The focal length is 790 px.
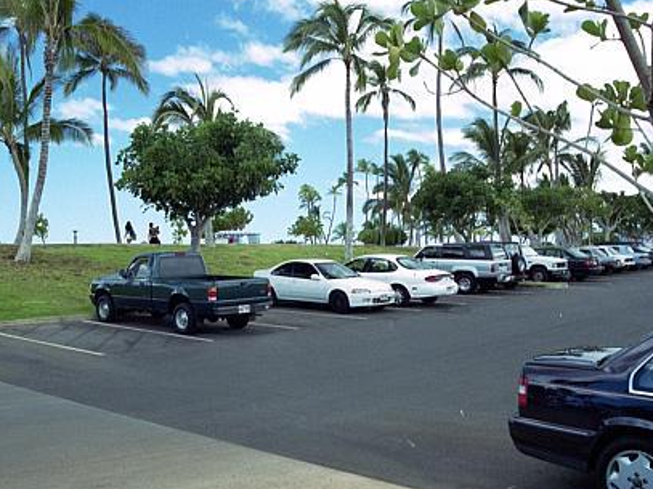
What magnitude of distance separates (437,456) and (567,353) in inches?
64.8

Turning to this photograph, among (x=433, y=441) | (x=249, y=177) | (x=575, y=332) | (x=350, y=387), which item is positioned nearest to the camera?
(x=433, y=441)

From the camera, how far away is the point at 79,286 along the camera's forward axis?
86.6ft

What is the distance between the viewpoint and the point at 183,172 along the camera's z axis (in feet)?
83.8

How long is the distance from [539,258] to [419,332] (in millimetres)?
18052

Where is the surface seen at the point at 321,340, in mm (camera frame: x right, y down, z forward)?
(-105, 2019, 16602)

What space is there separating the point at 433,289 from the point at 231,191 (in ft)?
24.8

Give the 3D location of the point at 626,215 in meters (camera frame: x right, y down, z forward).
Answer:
(26.31, -2.56, 69.88)

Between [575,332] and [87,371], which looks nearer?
[87,371]

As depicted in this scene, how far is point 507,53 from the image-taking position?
327 cm

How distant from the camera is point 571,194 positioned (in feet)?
169

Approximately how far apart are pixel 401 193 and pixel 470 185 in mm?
30733

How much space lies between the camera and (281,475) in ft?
23.1

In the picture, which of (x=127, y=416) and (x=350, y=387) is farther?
(x=350, y=387)

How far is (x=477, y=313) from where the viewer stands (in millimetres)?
21651

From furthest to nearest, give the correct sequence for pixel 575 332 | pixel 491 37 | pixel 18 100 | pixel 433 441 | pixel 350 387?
pixel 18 100 > pixel 575 332 > pixel 350 387 > pixel 433 441 > pixel 491 37

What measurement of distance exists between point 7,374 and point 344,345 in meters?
6.36

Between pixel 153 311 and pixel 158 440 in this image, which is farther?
pixel 153 311

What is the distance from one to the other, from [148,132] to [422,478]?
2176 cm

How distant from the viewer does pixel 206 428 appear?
8.90 m

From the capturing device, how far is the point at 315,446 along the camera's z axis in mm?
8117

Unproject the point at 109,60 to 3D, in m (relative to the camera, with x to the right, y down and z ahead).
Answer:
(-10.72, -9.13, 38.30)

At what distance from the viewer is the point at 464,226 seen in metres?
39.3
